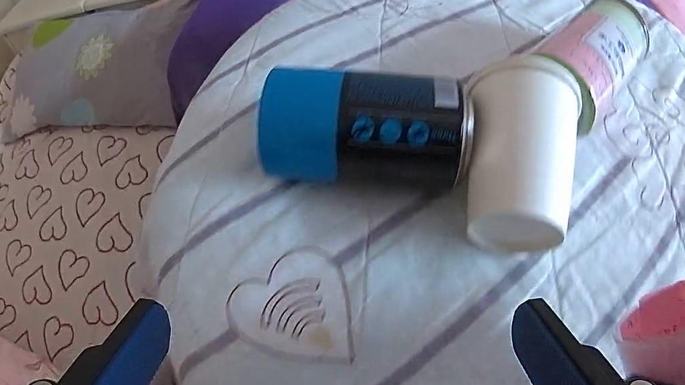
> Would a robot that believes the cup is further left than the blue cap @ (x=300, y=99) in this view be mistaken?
yes
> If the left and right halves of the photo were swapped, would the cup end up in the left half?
yes
